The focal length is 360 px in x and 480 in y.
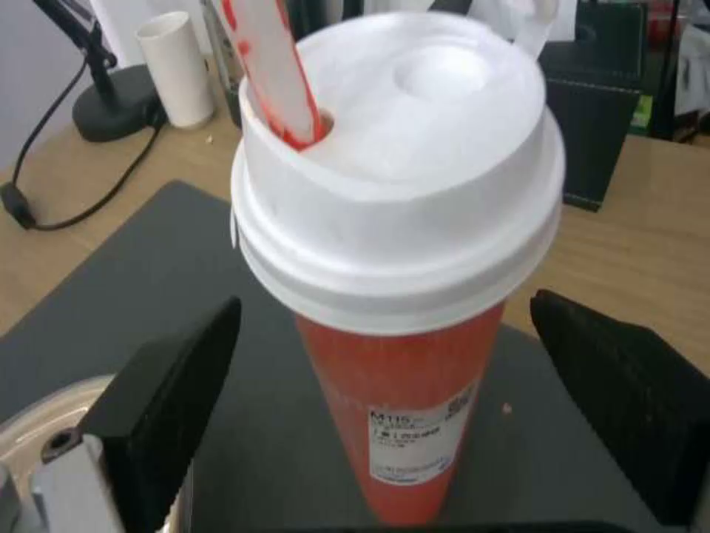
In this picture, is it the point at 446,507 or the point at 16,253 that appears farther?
the point at 16,253

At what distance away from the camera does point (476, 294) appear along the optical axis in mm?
74

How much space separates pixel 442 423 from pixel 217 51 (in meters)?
0.46

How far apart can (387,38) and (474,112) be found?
0.04 meters

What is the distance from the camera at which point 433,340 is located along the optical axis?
8.7 cm

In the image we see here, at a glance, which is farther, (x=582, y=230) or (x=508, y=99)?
(x=582, y=230)

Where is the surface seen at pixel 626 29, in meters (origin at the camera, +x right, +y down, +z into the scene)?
(0.240, -0.160, 0.313)

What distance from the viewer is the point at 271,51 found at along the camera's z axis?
0.07m

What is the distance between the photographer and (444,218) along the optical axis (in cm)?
7.0

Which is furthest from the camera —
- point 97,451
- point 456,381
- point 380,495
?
point 380,495

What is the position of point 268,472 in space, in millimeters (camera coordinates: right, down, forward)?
(-59, 101, 238)

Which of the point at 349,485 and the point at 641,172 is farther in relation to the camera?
the point at 641,172

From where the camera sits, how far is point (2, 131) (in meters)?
0.78

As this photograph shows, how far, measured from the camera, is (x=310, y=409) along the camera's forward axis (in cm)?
25.9

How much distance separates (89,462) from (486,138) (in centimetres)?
8.8

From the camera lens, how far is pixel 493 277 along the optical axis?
7.4 cm

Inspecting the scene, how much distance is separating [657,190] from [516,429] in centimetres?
25.6

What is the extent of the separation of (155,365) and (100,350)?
0.922 feet

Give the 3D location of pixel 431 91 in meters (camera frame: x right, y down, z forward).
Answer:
(0.019, -0.034, 0.091)

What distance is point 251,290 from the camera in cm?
32.8

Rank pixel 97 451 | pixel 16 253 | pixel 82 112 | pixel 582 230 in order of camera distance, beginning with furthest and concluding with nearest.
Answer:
pixel 82 112 → pixel 16 253 → pixel 582 230 → pixel 97 451

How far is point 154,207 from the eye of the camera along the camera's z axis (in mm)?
414

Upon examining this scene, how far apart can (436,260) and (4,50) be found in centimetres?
105.6
